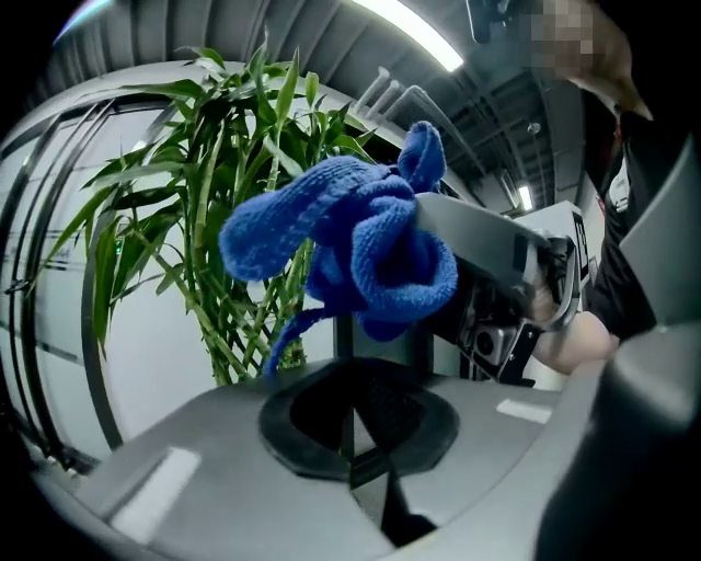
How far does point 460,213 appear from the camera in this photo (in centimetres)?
8.3

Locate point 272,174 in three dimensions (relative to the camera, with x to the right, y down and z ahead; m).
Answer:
(-0.117, -0.157, 0.214)

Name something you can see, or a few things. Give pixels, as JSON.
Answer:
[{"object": "cloth", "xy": [362, 236]}, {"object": "plant", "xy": [208, 206]}]

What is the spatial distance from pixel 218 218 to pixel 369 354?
3.094ft

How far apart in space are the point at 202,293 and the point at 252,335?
0.109m

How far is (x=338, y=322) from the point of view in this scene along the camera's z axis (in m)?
0.761

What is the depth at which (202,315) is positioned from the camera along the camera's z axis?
20.9cm

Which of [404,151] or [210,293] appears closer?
[404,151]

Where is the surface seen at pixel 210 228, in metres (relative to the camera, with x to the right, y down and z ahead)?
(-0.180, -0.064, 0.173)

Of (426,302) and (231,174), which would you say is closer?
(426,302)

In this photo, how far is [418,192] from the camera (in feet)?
0.310

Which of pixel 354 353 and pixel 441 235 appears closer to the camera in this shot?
pixel 441 235

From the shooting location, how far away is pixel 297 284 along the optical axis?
0.307m

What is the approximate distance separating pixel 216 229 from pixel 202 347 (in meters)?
0.597

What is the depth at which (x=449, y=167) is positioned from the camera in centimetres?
208.6

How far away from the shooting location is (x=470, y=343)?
0.433 ft

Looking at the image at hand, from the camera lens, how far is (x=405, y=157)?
3.57 inches

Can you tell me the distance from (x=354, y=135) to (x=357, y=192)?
1.571 m
